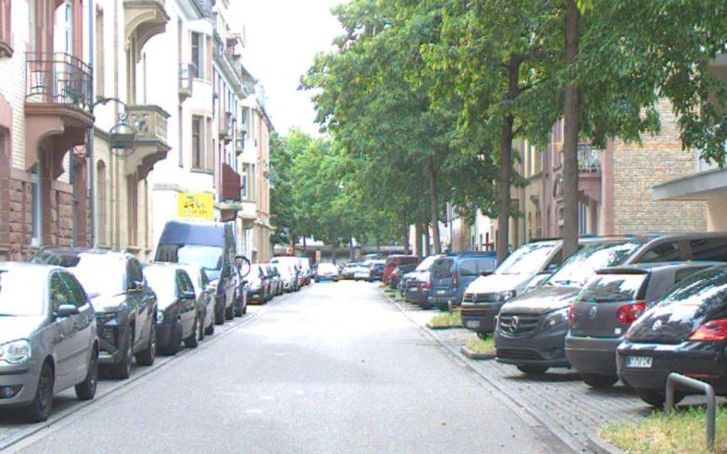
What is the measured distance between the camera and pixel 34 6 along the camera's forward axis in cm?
3069

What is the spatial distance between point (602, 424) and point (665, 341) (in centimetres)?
110

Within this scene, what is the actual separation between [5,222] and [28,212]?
4.99 feet

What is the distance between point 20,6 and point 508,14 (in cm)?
942

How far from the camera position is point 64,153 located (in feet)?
107

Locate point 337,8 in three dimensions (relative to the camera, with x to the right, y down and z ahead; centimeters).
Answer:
(-108, -871, 6304)

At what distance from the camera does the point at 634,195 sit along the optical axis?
50.1m

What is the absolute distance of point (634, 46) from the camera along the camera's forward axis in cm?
2475

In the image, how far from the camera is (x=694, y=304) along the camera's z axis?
14.8 meters

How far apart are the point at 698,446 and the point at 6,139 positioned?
19.8 metres

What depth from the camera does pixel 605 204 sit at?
5006 centimetres

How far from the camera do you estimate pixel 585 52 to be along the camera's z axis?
2511 centimetres

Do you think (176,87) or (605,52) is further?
(176,87)

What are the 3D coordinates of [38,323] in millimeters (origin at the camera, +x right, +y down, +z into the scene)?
(-3120, 885, 14437)

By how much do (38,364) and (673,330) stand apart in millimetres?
6114

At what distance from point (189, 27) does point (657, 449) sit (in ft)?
169

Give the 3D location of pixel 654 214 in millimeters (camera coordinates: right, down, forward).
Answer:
(9765, -406, 50044)

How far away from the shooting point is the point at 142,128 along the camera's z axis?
4169 cm

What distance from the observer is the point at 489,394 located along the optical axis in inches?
701
